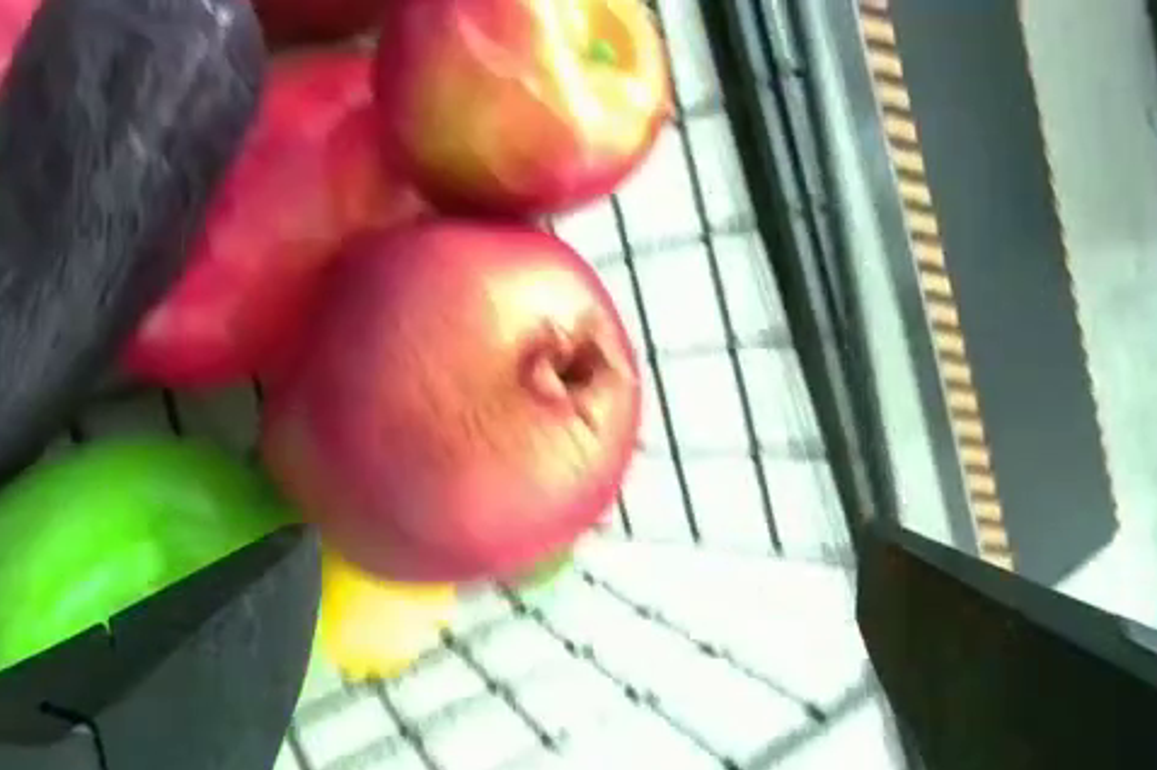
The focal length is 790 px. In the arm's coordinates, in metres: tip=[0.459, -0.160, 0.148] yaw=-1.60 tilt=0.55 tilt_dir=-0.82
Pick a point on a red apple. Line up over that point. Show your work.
Red apple: pixel (451, 437)
Going straight down, the gripper lands at: (491, 535)
Offset right in the image ≈ -0.010 m
Offset up in the image ≈ 0.019 m
Image right, in the arm's axes = (cos(yaw), sin(yaw)) = (cos(-1.60), sin(-1.60)) = (-0.029, -1.000)
Image up, in the arm's axes = (-sin(yaw), cos(yaw)) = (1.000, -0.029)
Move = offset right · image right + offset up · image up = -0.010 · (-0.029, -1.000) + 0.019 · (1.000, -0.029) = (0.019, 0.009) m
Target = tip + move = (0.459, -0.160) + (0.019, 0.009) = (0.478, -0.151) m
Distance to move = √(0.019² + 0.009²) = 0.021 m
Already lined up (within 0.02 m)? 0.021 ≥ 0.02, so no
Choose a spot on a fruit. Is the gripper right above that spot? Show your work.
Fruit: pixel (521, 83)
Going straight down, the gripper lands at: (491, 535)
Offset right in the image ≈ 0.004 m
Offset up in the image ≈ 0.088 m
Image right, in the arm's axes = (cos(yaw), sin(yaw)) = (cos(-1.60), sin(-1.60)) = (-0.029, -1.000)
Image up, in the arm's axes = (-sin(yaw), cos(yaw)) = (1.000, -0.029)
Move = offset right · image right + offset up · image up = 0.004 · (-0.029, -1.000) + 0.088 · (1.000, -0.029) = (0.088, -0.007) m
Target = tip + move = (0.459, -0.160) + (0.088, -0.007) = (0.547, -0.167) m
Distance to move = √(0.088² + (-0.007)²) = 0.088 m
Lined up (within 0.02 m)? 0.088 ≥ 0.02, so no
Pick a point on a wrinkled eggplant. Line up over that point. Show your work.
Wrinkled eggplant: pixel (124, 110)
Going straight down, the gripper lands at: (491, 535)
Offset right in the image ≈ -0.065 m
Offset up in the image ≈ 0.074 m
Image right, in the arm's axes = (cos(yaw), sin(yaw)) = (cos(-1.60), sin(-1.60)) = (-0.029, -1.000)
Image up, in the arm's axes = (-sin(yaw), cos(yaw)) = (1.000, -0.029)
Move = offset right · image right + offset up · image up = -0.065 · (-0.029, -1.000) + 0.074 · (1.000, -0.029) = (0.076, 0.063) m
Target = tip + move = (0.459, -0.160) + (0.076, 0.063) = (0.535, -0.097) m
Distance to move = √(0.076² + 0.063²) = 0.099 m
Already lined up (within 0.02 m)? 0.099 ≥ 0.02, so no
